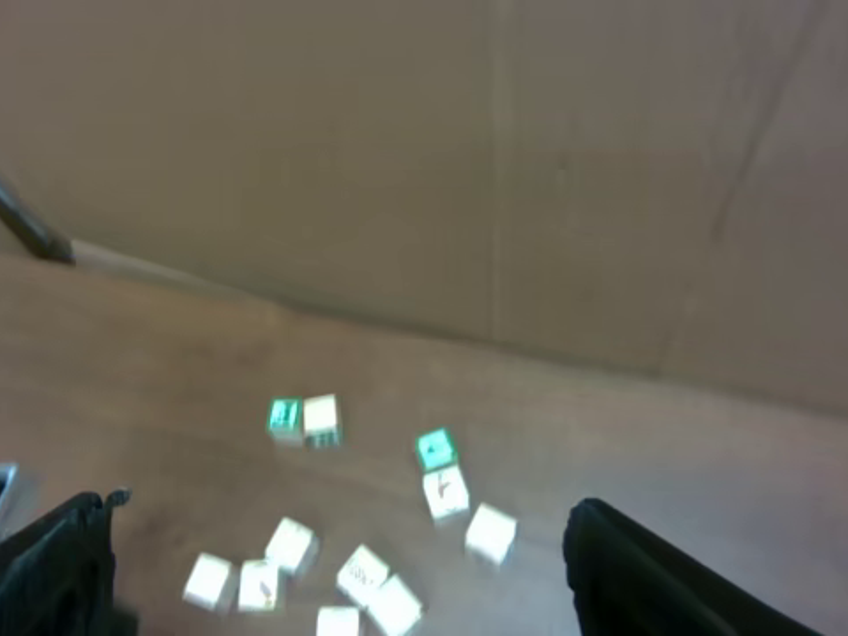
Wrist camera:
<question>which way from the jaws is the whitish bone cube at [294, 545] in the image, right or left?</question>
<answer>Left</answer>
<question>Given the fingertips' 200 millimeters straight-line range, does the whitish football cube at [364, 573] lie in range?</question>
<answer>No</answer>
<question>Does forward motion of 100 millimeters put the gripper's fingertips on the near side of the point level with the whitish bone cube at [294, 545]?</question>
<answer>Yes</answer>
